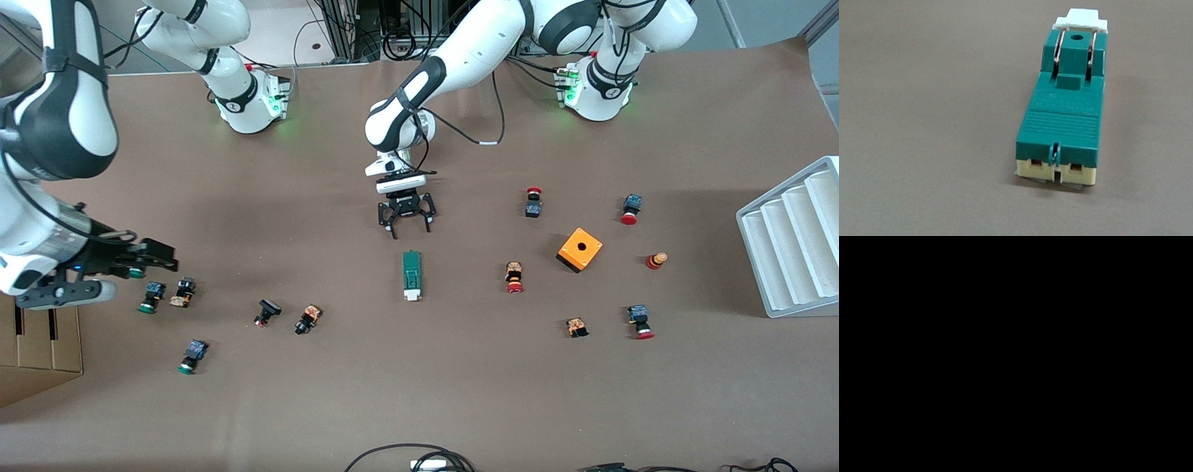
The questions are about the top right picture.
The width across the load switch located at column 1066, row 111 works out to 43 millimeters.
From the viewpoint of this photo, the load switch located at column 1066, row 111 is 193 millimeters away.
